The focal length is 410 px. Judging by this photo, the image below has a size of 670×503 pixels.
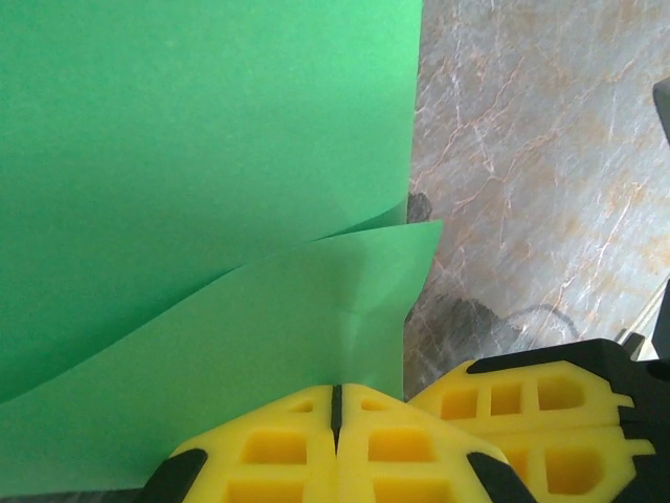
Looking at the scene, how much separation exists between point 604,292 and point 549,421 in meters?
0.203

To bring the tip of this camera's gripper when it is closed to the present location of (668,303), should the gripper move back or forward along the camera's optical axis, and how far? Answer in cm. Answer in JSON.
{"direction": "forward", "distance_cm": 2.1}

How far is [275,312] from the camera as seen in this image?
7.3 centimetres

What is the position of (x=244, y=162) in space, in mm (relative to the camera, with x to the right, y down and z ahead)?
(-12, -13, 60)

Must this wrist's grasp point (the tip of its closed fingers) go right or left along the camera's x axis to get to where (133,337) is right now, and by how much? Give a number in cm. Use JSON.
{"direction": "left", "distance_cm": 2.8}

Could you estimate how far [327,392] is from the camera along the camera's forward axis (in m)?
0.085

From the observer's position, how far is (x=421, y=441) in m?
0.069

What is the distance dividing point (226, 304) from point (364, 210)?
32 mm

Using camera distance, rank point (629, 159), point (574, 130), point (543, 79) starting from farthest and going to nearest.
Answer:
point (629, 159), point (574, 130), point (543, 79)

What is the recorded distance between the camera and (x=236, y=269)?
65mm

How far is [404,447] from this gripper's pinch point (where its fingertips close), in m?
0.025

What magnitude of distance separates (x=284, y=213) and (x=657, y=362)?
0.311ft

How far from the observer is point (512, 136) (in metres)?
0.111

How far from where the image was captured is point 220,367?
0.068 metres

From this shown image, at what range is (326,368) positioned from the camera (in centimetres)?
8.8

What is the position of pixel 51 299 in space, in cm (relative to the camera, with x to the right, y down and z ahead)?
(-3.4, 0.6, 4.9)

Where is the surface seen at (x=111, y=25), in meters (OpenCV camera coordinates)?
(-0.024, -0.025, 0.044)

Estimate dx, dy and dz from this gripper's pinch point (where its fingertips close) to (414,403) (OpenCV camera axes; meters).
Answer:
(0.022, 0.008, 0.022)

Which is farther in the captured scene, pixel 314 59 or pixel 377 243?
pixel 377 243

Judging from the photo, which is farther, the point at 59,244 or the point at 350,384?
the point at 350,384

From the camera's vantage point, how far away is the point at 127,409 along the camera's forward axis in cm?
5.8

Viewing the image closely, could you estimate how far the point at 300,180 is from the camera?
0.223ft

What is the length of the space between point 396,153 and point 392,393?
64mm

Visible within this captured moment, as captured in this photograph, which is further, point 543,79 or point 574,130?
point 574,130

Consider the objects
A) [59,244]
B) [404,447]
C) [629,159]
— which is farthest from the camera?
[629,159]

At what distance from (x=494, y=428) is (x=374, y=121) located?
7.5cm

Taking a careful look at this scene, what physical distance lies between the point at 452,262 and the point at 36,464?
0.315 feet
